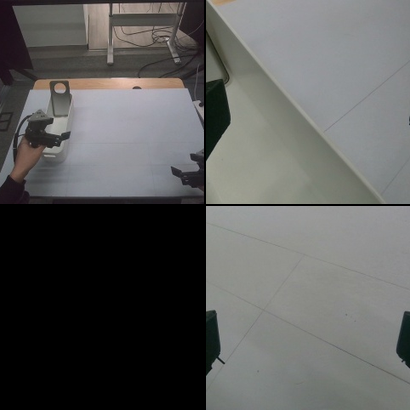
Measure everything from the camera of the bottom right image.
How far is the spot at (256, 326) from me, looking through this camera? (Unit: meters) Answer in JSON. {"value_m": 0.197}
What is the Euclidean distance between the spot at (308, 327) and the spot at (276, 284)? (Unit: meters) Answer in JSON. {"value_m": 0.069}
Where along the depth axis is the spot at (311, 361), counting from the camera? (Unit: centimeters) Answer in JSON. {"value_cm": 17.6}
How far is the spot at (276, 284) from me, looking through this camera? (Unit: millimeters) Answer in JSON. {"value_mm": 223}
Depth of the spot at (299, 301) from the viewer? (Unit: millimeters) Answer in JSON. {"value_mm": 209}
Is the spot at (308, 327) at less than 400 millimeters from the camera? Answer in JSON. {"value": true}
